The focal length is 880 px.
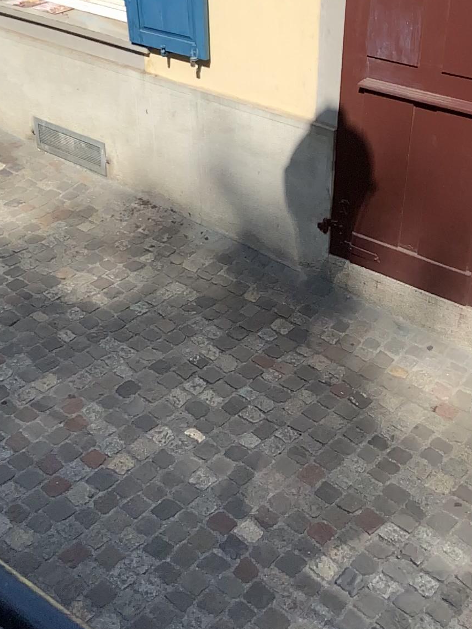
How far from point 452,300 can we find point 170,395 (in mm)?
1411

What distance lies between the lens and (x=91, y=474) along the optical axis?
11.9 ft

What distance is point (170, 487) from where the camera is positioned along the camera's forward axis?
11.8ft

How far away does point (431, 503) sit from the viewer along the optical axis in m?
3.56

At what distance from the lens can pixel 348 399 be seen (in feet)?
13.3

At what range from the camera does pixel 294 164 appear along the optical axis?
14.6 ft

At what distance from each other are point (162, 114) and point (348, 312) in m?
1.55

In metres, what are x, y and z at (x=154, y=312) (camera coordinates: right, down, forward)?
(-0.42, -0.01, 4.49)

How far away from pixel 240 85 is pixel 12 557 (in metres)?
2.53

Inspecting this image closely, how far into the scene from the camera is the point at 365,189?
4254mm

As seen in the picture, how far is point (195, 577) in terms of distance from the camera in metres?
3.23

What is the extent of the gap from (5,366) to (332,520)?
1.69m

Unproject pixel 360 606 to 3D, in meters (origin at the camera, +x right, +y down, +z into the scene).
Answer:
(0.44, 1.04, 3.16)

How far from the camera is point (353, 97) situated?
4032 mm

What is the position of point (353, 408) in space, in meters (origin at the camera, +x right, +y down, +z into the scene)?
(0.53, 0.42, 4.00)

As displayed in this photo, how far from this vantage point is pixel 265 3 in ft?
13.4
